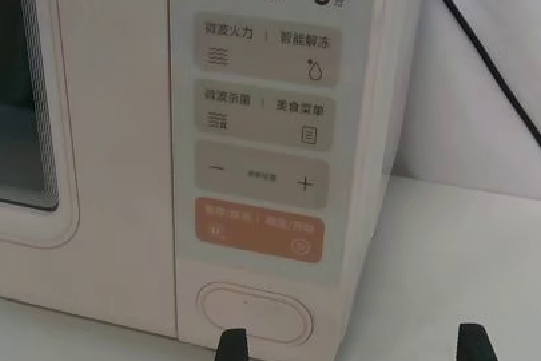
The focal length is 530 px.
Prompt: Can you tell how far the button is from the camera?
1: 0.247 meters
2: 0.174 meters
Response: 1

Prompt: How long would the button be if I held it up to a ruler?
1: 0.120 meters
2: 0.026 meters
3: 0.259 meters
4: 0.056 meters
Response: 4

